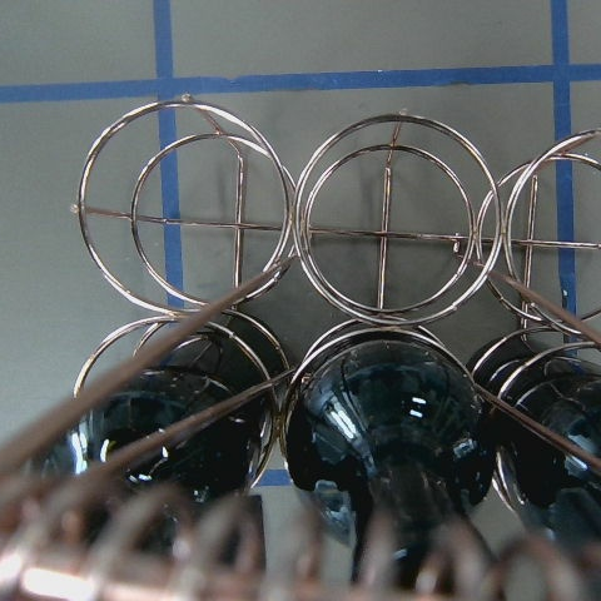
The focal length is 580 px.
(1) Q: Based on the wrist camera image, which vertical direction must the end effector shift to point directly at the bottle at <387, 418>?
Solution: Up
(2) In the approach direction, what's the distance between the fingertips and the bottle at <387, 418>? Use cm. Round it. Say it as you would aloud.
Solution: Two centimetres
